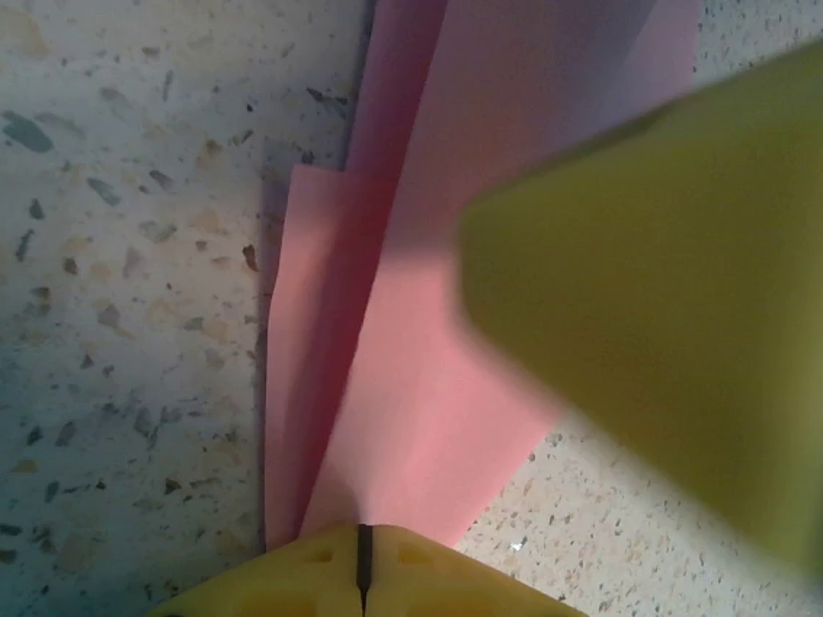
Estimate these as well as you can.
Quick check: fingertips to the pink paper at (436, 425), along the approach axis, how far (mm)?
That'd be 18 mm.
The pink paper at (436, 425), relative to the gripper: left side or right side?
I'm going with right.
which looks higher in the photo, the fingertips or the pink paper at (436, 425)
The pink paper at (436, 425) is higher in the photo.
